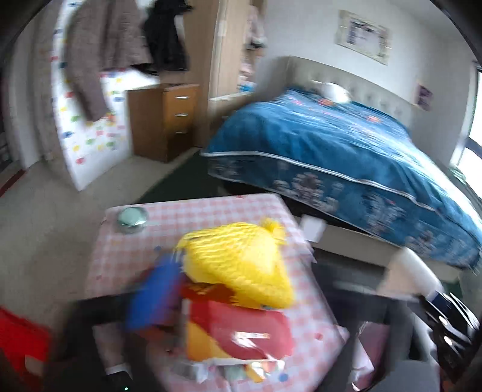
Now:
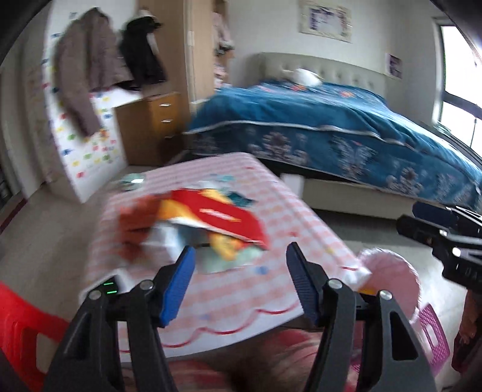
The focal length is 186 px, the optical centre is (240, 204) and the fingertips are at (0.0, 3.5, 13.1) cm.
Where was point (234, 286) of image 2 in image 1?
[253, 390]
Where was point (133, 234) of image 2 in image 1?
[143, 330]
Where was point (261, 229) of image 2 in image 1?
[288, 334]
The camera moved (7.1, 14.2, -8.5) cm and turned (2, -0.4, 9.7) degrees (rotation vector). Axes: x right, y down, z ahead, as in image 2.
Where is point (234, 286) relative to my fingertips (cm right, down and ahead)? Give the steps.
Same point in image 1: (253, 390)
Lens distortion: too large to triangulate
Depth ~ 22.5 cm
Right of the camera ~ -0.8 cm
Down from the camera ~ 10.6 cm
Offset = (right, down, depth) - fingertips = (-0.8, 10.6, 22.5) - (0.0, 3.5, 13.1) = (-0.8, 7.1, 9.4) cm
Would the fingertips close on that exact spot? no
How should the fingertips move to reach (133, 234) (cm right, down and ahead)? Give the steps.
Same point in image 1: (143, 330)
Lens distortion: too large to triangulate
Depth ~ 26.0 cm
Right of the camera ~ -17.2 cm
Down from the camera ~ 4.9 cm
Offset = (right, down, depth) - fingertips = (-17.2, 4.9, 26.0) - (0.0, 3.5, 13.1) = (-17.2, 1.4, 12.9) cm
Would the fingertips close on that exact spot? no
